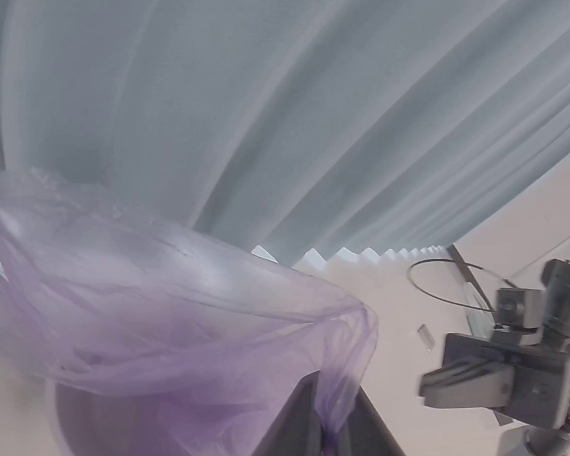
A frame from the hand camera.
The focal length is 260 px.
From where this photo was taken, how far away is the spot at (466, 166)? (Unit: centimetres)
Roughly 70.8 cm from the viewpoint.
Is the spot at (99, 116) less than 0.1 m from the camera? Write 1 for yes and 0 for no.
0
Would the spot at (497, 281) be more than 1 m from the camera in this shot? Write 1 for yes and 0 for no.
1
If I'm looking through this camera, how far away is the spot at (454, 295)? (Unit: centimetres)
It's about 158.1 cm away.
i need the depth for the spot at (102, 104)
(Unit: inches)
The spot at (102, 104) sits about 9.5 in away.
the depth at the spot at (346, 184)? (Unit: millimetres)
541 mm from the camera.
